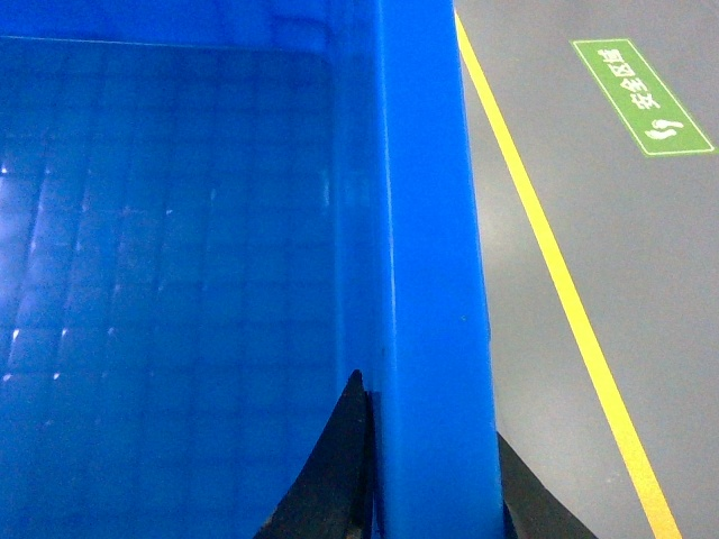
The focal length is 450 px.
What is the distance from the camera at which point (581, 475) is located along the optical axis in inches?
42.51

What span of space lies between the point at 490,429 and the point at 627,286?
1.42 meters

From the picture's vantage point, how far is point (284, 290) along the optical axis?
0.763 feet

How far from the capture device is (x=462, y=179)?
73 millimetres

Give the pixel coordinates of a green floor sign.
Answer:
(640, 94)

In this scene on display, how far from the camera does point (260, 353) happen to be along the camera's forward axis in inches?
8.78

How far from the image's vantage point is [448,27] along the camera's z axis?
0.08m

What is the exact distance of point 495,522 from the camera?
61 millimetres

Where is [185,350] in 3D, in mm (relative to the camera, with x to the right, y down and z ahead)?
(-85, 34, 211)

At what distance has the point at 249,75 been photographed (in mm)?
263

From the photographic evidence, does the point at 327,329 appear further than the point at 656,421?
No

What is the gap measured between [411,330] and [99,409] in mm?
193

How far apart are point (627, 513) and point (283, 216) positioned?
1200 millimetres

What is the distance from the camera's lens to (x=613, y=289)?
1286 millimetres

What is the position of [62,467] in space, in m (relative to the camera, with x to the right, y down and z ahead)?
(-0.139, 0.086, 0.203)

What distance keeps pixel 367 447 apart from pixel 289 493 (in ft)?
0.05

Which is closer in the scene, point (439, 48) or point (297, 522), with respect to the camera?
point (297, 522)

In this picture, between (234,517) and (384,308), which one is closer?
(384,308)
